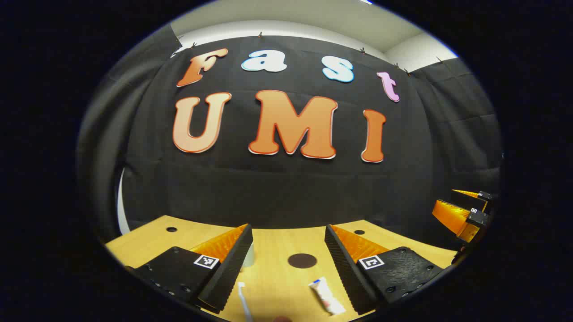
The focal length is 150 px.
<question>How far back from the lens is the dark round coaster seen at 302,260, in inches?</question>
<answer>The dark round coaster seen at 302,260 sits about 15.4 in away.</answer>
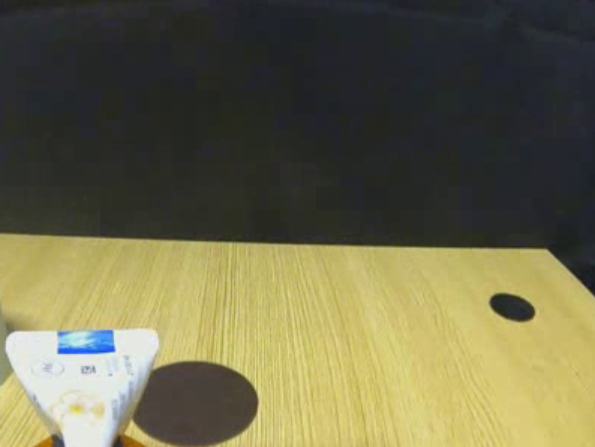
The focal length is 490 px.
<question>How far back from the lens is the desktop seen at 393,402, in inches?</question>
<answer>The desktop seen at 393,402 sits about 12.3 in away.</answer>
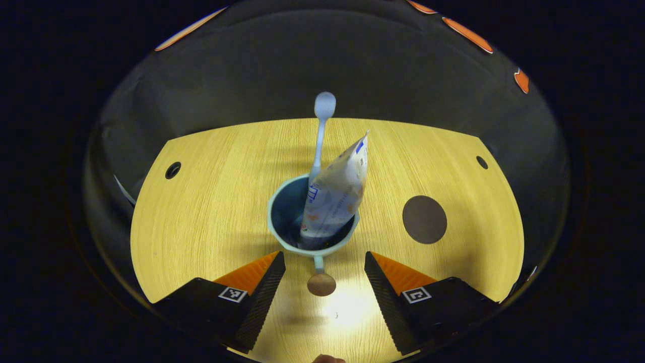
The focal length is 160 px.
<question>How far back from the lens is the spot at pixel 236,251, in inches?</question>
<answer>The spot at pixel 236,251 sits about 8.6 in away.</answer>
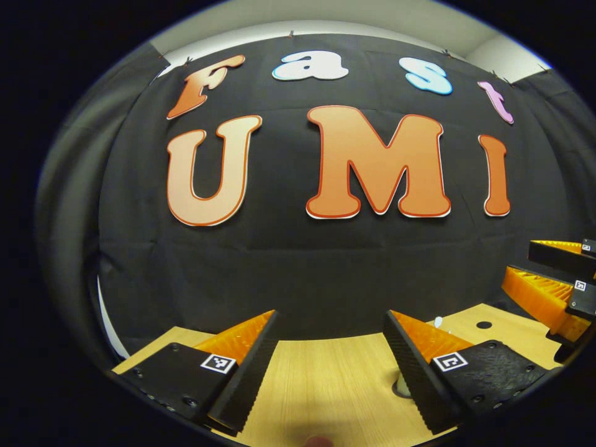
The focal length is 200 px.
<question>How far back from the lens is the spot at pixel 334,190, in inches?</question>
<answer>The spot at pixel 334,190 sits about 16.6 in away.</answer>
